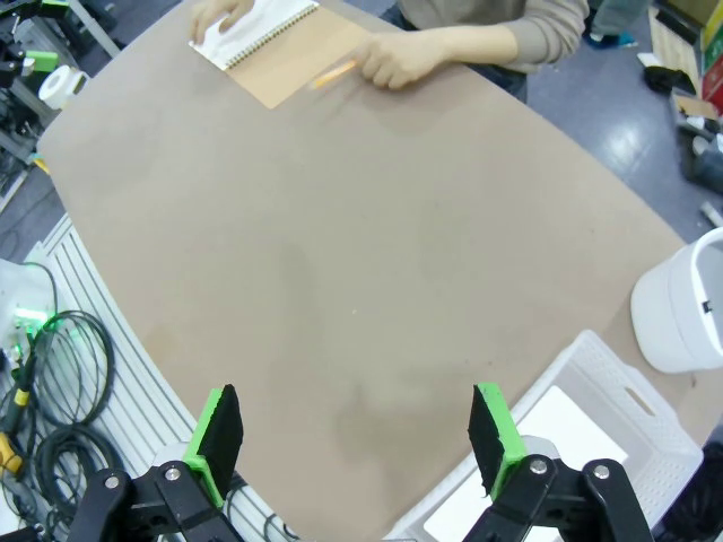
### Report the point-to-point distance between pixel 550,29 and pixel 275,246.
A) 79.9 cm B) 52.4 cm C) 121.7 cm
B)

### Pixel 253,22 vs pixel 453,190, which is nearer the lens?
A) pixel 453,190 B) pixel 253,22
A)

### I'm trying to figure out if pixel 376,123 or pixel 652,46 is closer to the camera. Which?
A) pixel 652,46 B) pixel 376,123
B)

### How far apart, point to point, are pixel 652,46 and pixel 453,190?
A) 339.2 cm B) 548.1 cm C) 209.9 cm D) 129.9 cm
C)

